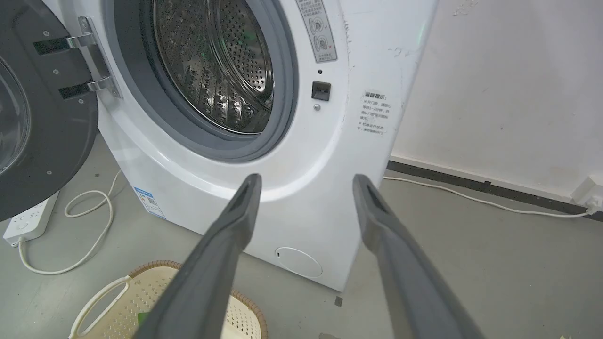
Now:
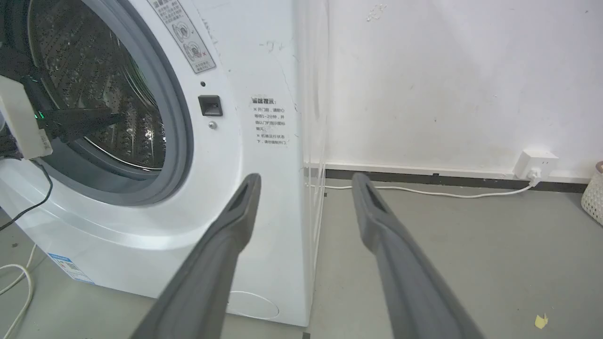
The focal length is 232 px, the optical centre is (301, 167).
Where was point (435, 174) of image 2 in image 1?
[487, 182]
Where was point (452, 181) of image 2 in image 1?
[503, 192]
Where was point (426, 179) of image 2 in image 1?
[475, 185]
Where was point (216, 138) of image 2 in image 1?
[316, 118]
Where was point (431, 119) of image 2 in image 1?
[498, 126]
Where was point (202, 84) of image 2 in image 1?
[319, 71]
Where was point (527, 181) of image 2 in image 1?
[585, 208]
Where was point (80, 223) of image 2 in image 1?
[172, 167]
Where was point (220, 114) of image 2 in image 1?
[327, 99]
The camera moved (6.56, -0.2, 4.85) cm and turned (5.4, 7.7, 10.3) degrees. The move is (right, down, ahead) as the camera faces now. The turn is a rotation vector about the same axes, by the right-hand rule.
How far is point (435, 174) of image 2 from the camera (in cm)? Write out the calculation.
Same point in image 1: (487, 182)
Lens distortion: small
Corrected for the turn = (487, 182) rotated by (-5.4, -7.7, -10.3) degrees = (443, 174)
Disparity in x = 443 − 435 = 8 px, too small to triangulate
Depth by eye ≈ 80.0 cm
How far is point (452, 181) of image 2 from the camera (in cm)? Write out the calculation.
Same point in image 1: (503, 192)
Lens distortion: too large to triangulate
Depth by eye ≈ 80.3 cm
